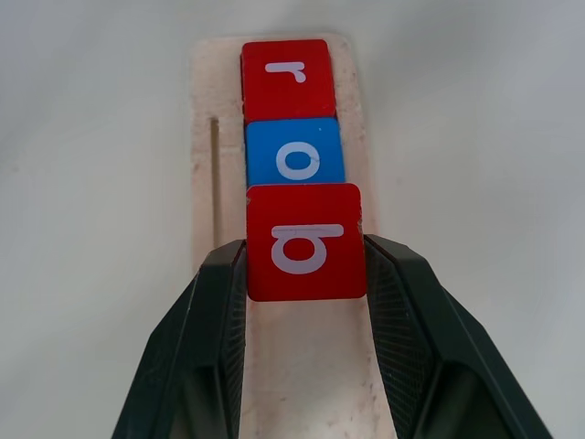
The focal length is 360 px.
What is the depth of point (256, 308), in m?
0.113
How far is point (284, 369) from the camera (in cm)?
11.0
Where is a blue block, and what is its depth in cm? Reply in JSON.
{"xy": [291, 151], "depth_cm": 12.2}
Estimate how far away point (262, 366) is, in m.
0.110
